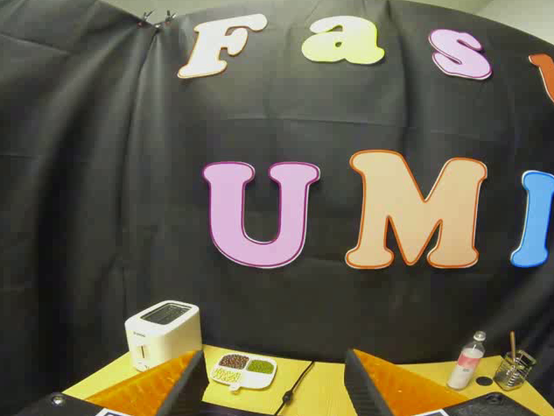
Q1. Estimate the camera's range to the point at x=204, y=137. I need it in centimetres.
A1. Looks like 73.6 centimetres.

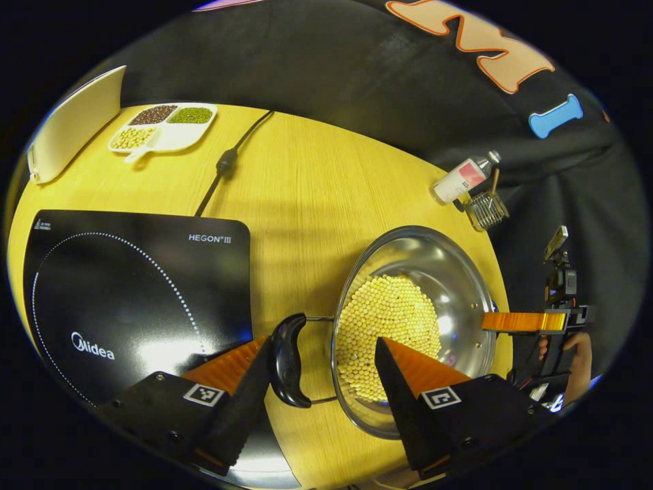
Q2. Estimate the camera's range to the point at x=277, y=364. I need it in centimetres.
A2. Looks like 10.9 centimetres.

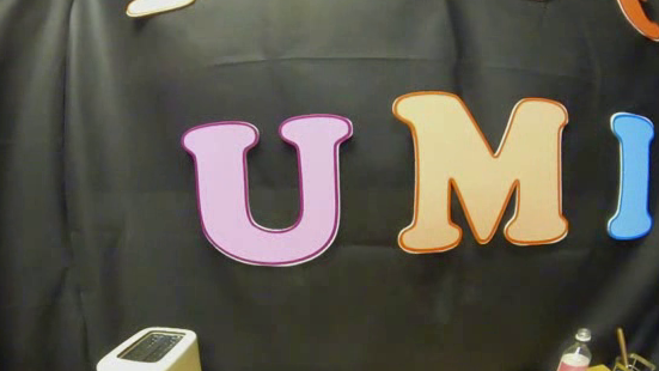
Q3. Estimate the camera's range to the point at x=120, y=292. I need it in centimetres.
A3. Looks like 67.6 centimetres.

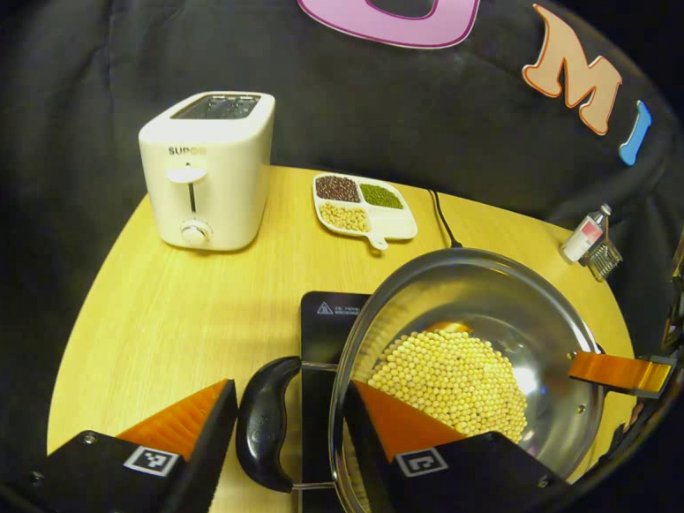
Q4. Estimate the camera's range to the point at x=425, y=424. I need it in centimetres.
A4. Looks like 8.8 centimetres.

